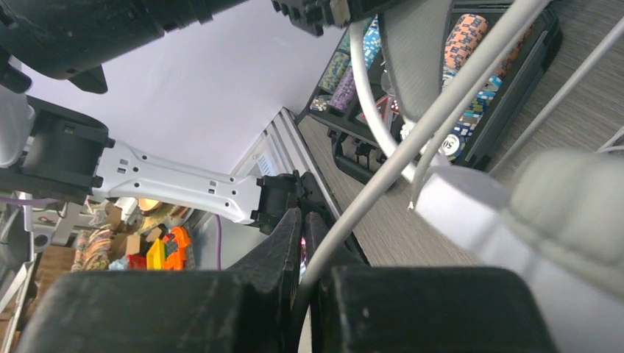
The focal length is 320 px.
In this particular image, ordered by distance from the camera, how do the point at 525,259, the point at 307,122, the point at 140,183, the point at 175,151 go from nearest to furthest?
the point at 525,259 < the point at 140,183 < the point at 307,122 < the point at 175,151

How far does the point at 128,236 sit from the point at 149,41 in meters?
3.456

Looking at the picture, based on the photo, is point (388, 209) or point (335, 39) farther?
point (335, 39)

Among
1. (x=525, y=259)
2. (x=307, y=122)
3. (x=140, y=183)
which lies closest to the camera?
(x=525, y=259)

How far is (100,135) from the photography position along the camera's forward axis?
1.181 feet

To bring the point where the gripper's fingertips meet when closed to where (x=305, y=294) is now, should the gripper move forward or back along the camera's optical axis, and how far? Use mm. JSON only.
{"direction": "back", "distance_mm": 69}

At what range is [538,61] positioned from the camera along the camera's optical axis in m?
0.345

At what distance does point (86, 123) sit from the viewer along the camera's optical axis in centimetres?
35.4

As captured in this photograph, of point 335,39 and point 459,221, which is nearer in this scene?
point 459,221

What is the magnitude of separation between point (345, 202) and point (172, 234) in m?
0.583

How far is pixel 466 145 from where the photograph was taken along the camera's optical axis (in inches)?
14.14

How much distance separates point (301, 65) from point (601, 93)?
1.675 feet

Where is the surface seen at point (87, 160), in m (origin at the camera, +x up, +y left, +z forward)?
(0.022, 0.246, 0.352)

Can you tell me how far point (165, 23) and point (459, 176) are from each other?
0.433 feet

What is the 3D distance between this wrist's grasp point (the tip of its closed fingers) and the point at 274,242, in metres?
0.048

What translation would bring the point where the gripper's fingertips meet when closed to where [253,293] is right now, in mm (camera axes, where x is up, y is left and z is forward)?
(3, 4, -108)

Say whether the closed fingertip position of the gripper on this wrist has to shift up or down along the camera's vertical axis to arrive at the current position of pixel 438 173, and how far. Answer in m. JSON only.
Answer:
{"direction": "up", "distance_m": 0.020}

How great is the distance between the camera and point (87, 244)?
3193mm

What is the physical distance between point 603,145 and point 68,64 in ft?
1.396

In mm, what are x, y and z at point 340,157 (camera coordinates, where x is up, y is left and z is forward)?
(39, -54, 534)

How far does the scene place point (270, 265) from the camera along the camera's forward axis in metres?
0.083

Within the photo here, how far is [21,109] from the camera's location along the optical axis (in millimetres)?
291

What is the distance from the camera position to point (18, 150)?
1.014ft

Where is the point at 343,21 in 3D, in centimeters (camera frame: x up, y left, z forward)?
(6.2, -1.4, 12.4)

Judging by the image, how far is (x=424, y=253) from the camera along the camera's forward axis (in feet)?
1.346

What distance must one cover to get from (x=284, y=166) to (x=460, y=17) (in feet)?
1.351

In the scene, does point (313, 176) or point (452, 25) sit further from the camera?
point (313, 176)
